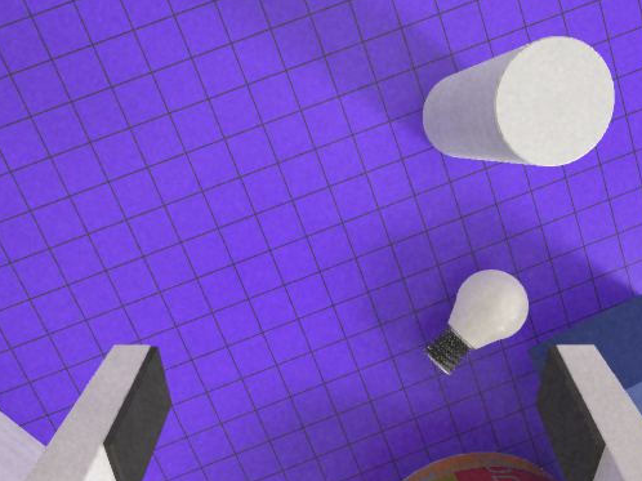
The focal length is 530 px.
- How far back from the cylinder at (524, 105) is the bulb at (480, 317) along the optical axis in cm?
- The camera's distance to the bulb at (480, 317) is greater than its distance to the cylinder at (524, 105) by 5.1 cm.
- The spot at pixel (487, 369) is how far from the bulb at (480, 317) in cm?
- The 3D distance between the bulb at (480, 317) and the spot at pixel (487, 369) comes to 3.5 cm.
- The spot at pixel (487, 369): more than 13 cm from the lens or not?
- Yes.
